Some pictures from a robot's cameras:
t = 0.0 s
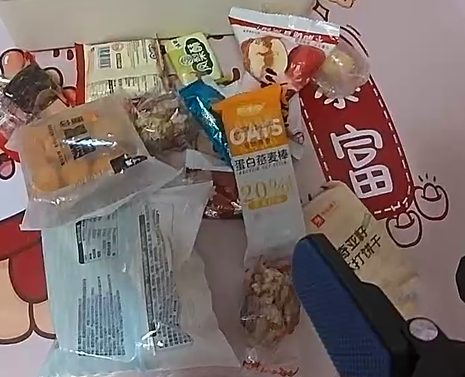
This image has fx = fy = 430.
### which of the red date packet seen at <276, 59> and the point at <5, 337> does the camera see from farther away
the red date packet seen at <276, 59>

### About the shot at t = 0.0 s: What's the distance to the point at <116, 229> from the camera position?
~28.5 centimetres

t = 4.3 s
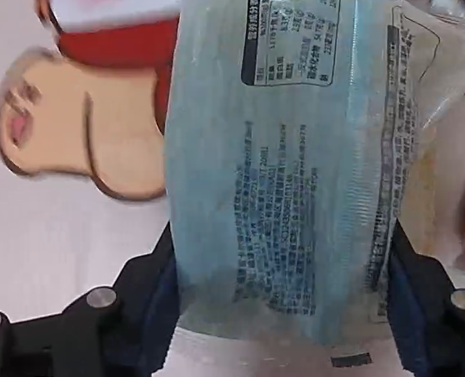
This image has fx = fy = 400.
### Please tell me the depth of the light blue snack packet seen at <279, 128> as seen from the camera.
~9.3 centimetres

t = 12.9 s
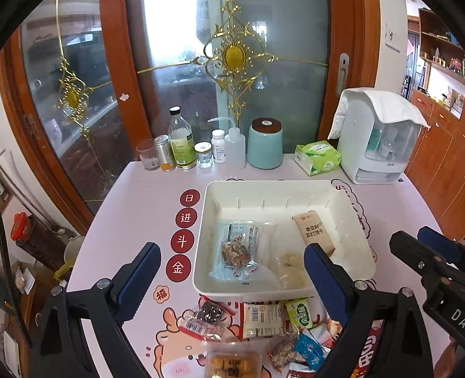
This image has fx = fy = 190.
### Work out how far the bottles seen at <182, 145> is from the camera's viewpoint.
~53.5 centimetres

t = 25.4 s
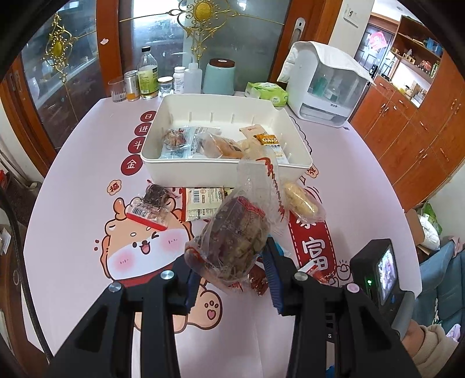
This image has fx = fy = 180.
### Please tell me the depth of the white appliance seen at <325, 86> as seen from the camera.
~47.2 centimetres

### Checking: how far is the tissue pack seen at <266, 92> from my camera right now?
~53.2 centimetres

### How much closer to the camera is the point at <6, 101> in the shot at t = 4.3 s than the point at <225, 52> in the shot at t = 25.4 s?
31.1 centimetres

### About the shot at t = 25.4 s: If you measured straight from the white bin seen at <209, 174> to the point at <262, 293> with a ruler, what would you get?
~22.0 centimetres

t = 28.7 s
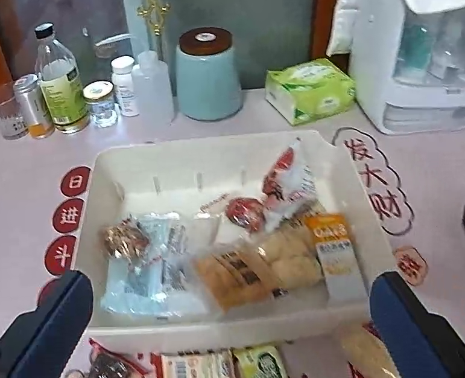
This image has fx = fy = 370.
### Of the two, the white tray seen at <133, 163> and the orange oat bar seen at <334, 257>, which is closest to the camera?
the orange oat bar

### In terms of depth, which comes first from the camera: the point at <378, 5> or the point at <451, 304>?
the point at <451, 304>

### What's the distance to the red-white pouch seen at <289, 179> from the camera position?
~42.3 centimetres

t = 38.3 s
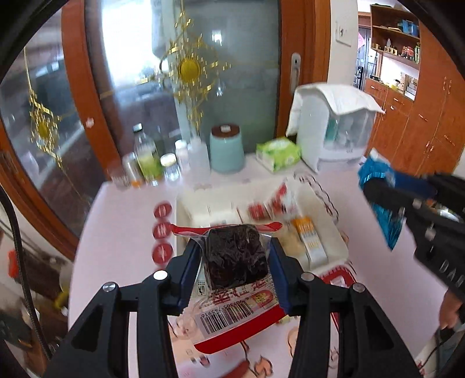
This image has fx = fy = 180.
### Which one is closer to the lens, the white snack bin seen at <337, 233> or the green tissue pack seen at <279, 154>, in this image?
the white snack bin

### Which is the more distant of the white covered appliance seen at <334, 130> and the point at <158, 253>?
the white covered appliance seen at <334, 130>

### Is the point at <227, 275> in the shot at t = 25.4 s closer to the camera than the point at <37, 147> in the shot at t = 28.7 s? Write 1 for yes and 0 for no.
1

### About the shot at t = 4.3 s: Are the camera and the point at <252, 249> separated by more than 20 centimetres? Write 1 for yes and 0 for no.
0

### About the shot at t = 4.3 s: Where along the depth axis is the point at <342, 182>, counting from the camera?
~9.4 centimetres

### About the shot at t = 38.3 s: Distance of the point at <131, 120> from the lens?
~48.8 centimetres

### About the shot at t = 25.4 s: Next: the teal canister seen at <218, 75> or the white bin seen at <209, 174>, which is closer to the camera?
the white bin

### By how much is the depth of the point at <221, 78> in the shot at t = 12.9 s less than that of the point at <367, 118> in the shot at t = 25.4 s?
106.9 centimetres

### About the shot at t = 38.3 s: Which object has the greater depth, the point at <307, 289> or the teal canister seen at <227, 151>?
the teal canister seen at <227, 151>

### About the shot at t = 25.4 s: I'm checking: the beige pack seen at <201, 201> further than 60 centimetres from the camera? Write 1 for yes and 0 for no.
0

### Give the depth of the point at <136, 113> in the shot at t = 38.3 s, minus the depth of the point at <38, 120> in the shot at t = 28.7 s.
-11.5 centimetres

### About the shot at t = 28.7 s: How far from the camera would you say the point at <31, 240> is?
~46.7 centimetres

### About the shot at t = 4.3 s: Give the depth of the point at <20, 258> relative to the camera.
~19.8 centimetres

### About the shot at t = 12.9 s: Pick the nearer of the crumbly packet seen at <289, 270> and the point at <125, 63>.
the crumbly packet seen at <289, 270>

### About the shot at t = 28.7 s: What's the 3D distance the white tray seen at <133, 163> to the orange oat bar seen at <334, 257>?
~28.0 centimetres

